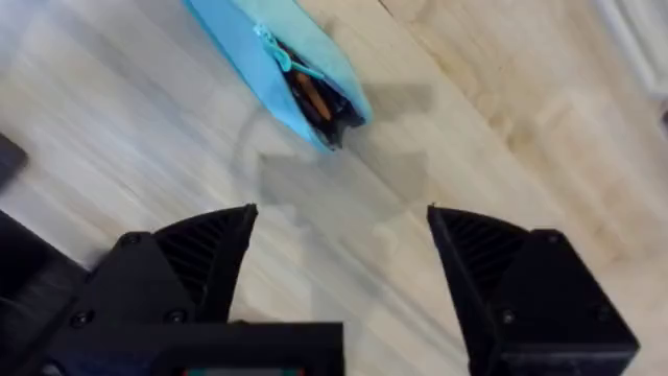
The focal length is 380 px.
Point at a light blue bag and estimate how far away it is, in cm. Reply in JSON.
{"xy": [290, 63], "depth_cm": 31.0}
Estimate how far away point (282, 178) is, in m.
0.444
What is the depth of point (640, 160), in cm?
48.9
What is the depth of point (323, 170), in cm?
44.7
